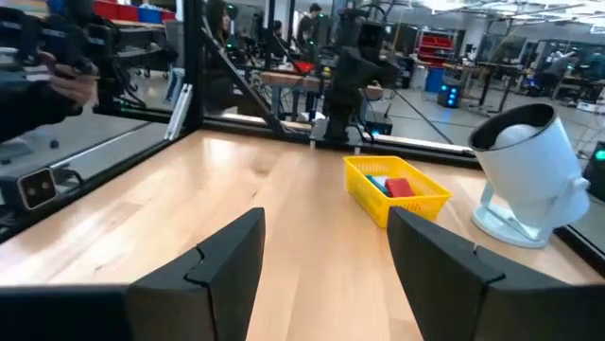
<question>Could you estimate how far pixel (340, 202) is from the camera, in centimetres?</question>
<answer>approx. 50.5 cm</answer>
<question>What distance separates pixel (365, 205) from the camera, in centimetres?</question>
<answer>approx. 48.2 cm</answer>
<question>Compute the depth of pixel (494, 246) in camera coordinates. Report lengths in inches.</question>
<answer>approx. 16.9 in</answer>
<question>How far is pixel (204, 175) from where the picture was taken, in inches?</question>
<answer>approx. 21.3 in</answer>
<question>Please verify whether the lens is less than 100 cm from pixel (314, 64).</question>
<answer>no</answer>
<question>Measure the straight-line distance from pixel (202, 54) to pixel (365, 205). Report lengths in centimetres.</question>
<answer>approx. 52.1 cm</answer>
